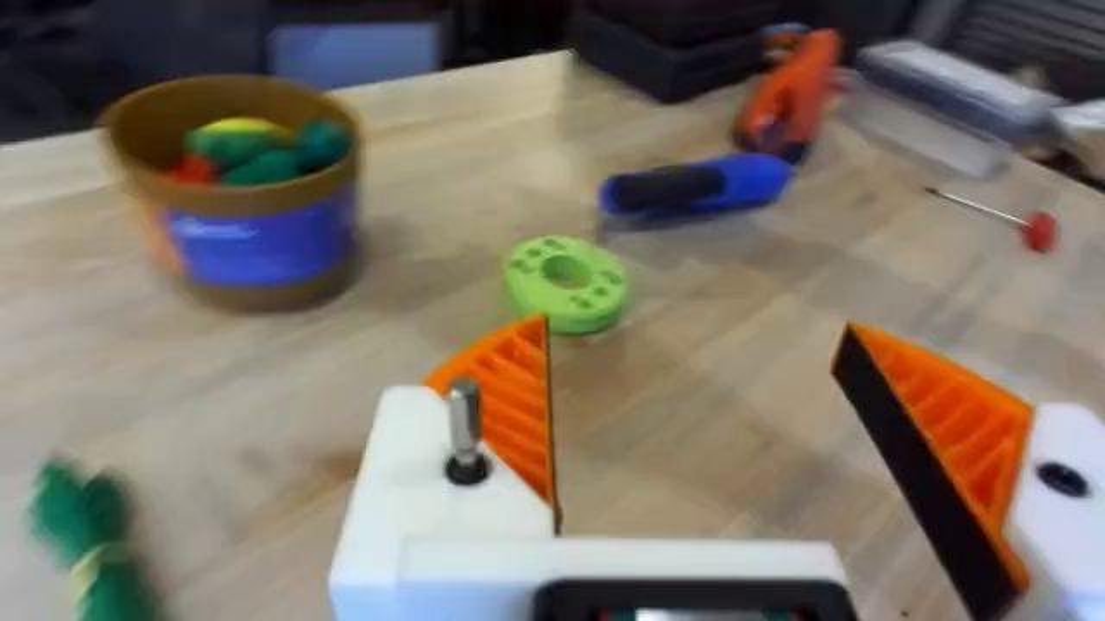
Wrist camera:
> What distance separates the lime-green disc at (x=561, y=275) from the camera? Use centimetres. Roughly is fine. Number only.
46
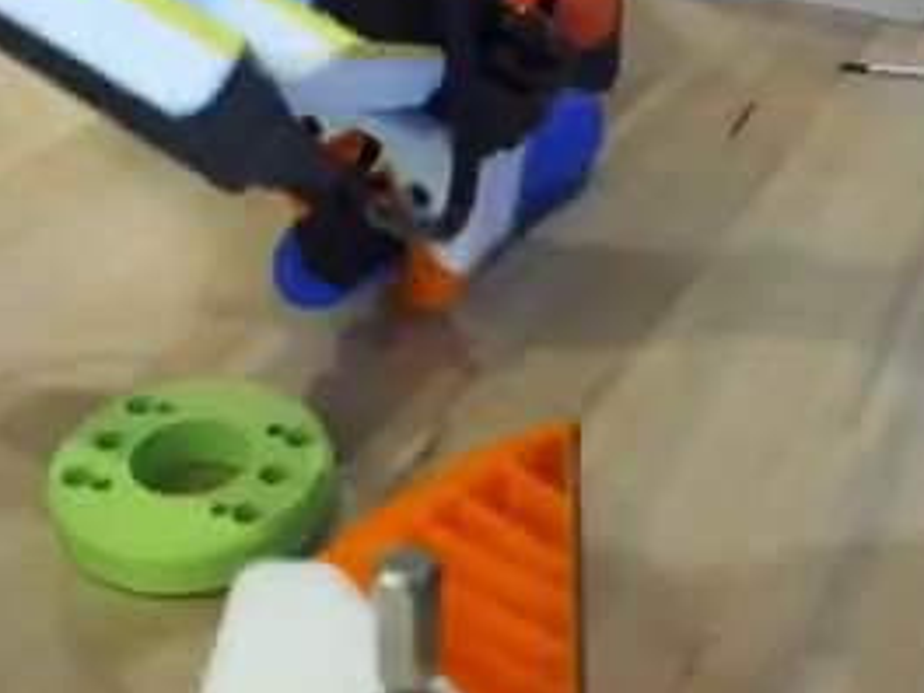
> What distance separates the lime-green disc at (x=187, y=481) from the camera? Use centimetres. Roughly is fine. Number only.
42
